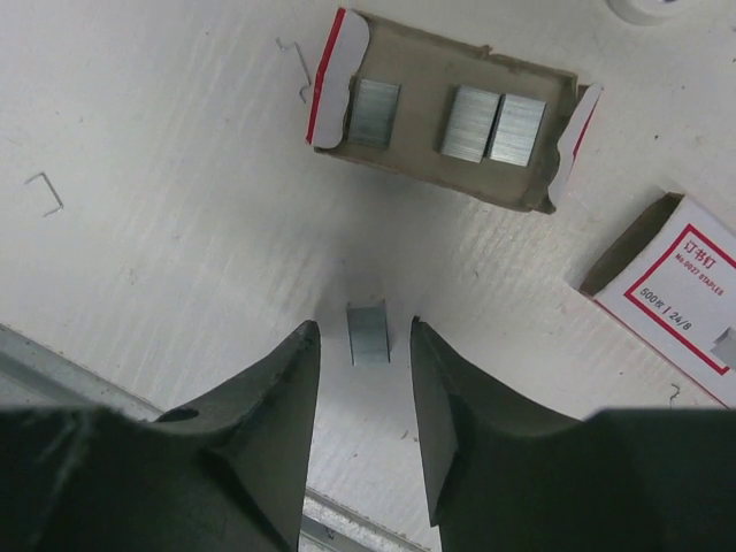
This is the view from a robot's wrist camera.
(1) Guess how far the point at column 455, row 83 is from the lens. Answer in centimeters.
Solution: It's roughly 12.9 centimeters from the lens.
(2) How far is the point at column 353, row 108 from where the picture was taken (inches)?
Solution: That's 5.2 inches.
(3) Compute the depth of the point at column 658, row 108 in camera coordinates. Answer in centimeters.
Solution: Close to 13.0 centimeters.
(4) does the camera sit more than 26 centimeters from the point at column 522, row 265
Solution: No.
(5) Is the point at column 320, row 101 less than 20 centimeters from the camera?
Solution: Yes.
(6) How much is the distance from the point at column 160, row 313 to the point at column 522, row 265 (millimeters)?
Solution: They're about 125 millimeters apart.
